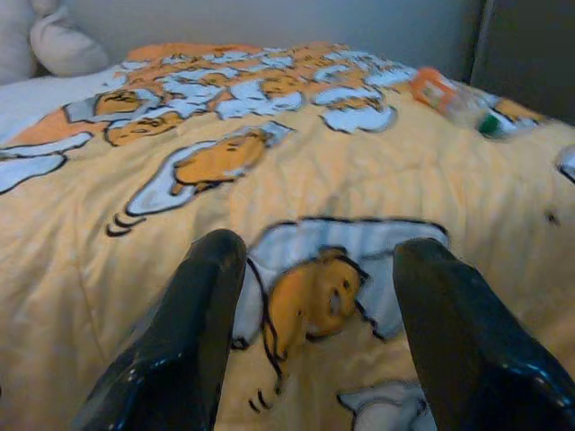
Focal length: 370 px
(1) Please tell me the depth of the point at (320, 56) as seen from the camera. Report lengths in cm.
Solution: 111.1 cm
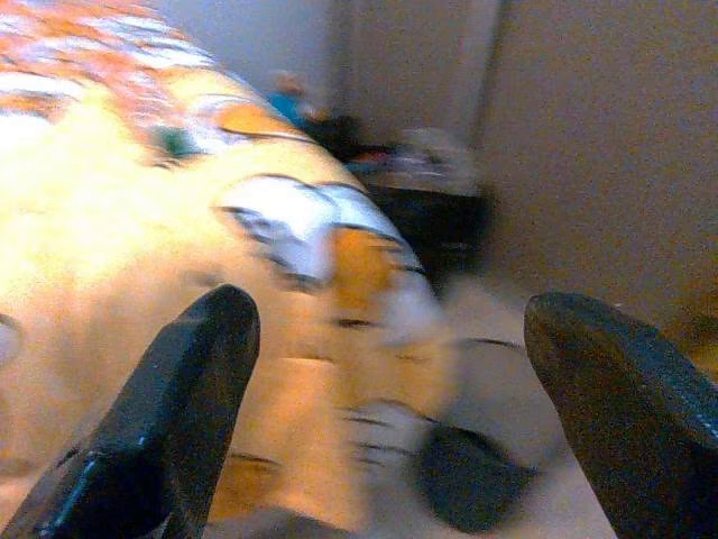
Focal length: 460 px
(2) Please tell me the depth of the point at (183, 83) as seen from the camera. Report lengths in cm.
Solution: 61.1 cm
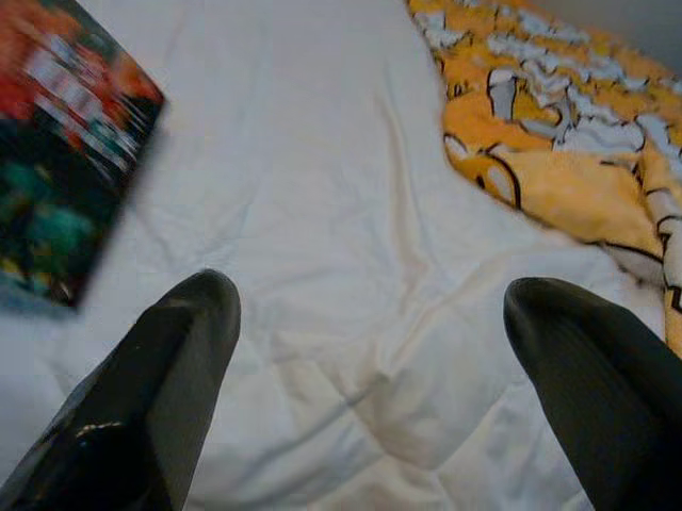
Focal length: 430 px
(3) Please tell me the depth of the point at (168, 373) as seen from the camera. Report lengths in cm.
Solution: 6.2 cm
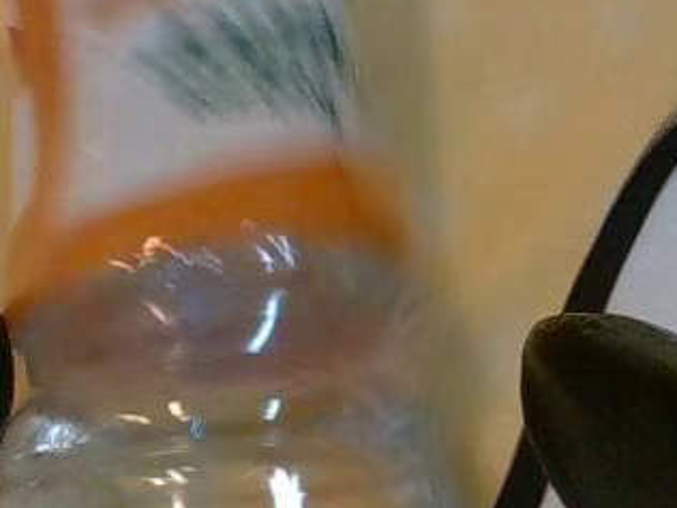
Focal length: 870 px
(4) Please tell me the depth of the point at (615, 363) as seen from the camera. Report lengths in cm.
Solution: 9.0 cm
